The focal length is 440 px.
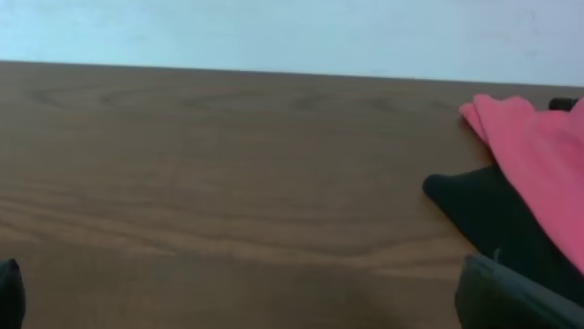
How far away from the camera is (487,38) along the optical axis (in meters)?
0.58

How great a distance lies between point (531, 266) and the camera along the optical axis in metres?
0.34

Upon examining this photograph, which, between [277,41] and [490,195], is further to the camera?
[277,41]

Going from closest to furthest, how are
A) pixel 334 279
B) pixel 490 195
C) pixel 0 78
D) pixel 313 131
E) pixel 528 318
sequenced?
pixel 528 318 < pixel 334 279 < pixel 490 195 < pixel 313 131 < pixel 0 78

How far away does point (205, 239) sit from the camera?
340mm

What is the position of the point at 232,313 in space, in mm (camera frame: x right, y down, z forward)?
(-39, 95, 289)

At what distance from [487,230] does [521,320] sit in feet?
1.00

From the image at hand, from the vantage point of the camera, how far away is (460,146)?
1.568 ft

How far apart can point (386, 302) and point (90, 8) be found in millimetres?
518

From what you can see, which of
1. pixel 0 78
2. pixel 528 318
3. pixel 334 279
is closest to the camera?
pixel 528 318

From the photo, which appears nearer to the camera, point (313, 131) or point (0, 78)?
point (313, 131)

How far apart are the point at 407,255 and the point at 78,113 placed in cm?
38.0

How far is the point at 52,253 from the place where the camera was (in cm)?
31.4

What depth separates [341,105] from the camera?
1.770 ft

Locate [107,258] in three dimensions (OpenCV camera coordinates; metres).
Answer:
(-0.135, 0.069, 0.314)

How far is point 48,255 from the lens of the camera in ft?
1.02

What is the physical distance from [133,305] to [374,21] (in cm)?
44.8

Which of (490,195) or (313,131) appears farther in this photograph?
(313,131)

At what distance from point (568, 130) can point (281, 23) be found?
1.109ft

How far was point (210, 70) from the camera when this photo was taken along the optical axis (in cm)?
60.5

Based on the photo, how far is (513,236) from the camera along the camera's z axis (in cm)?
35.8

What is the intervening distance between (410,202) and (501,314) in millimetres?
318

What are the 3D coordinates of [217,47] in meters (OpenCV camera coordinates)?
(-0.103, -0.161, 0.591)
